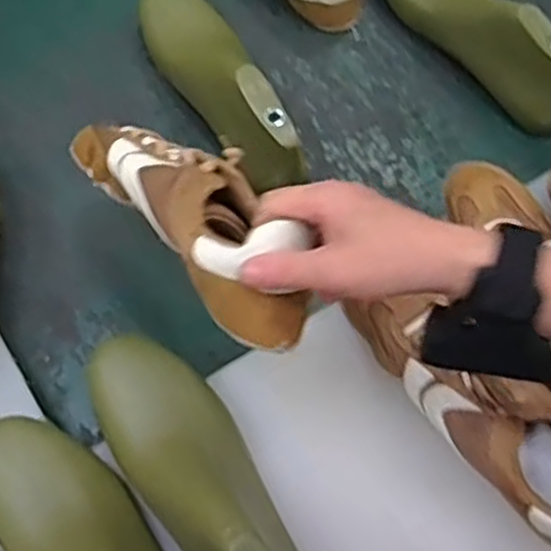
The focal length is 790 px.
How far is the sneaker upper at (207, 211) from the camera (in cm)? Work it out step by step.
Edge pixels: (92, 125), (288, 350)
Physical span ≈ 19.0 cm
Apparent span = √((288 − 92)² + (350 − 125)²) = 298 px
Distance from the camera = focal length × physical span / apparent span = 790 × 19.0 / 298 = 50.4 cm
